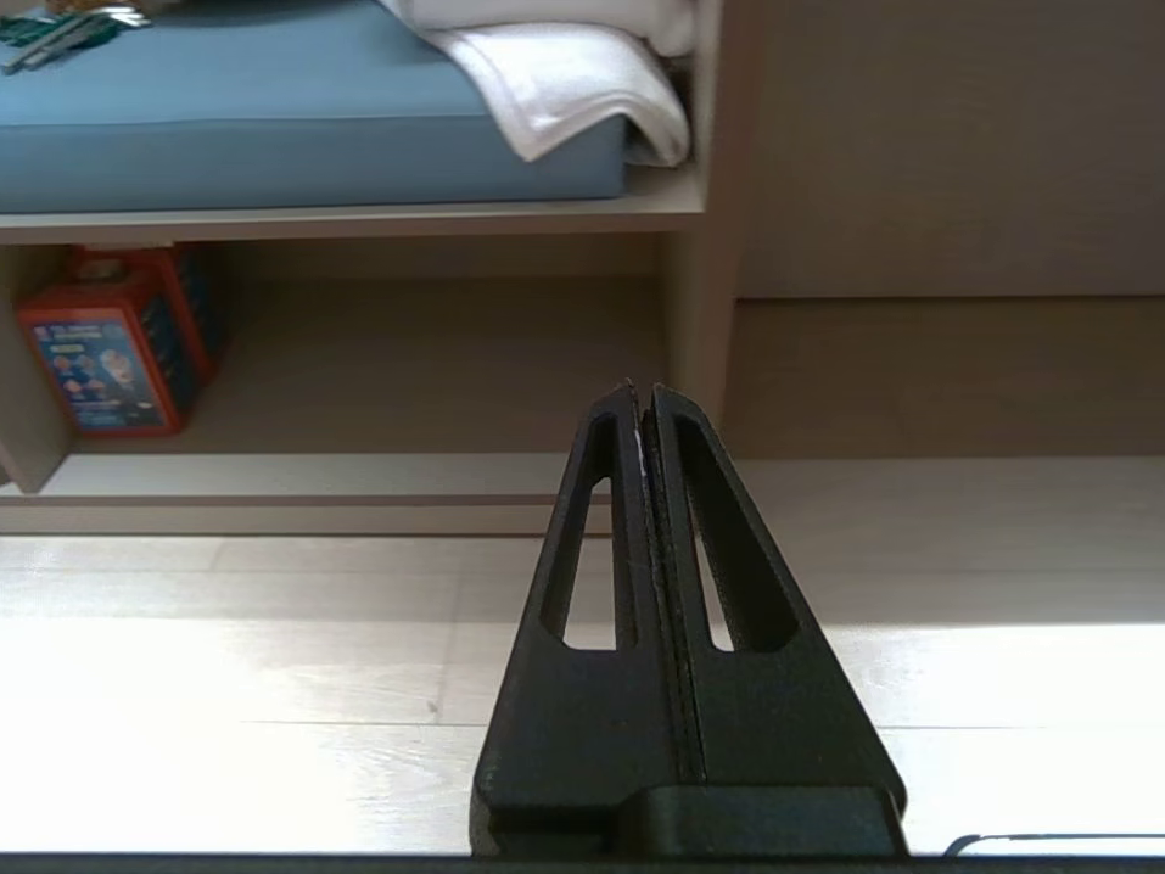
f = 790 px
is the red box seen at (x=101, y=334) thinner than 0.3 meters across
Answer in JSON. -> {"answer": true}
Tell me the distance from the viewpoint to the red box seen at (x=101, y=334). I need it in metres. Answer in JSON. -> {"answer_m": 0.920}
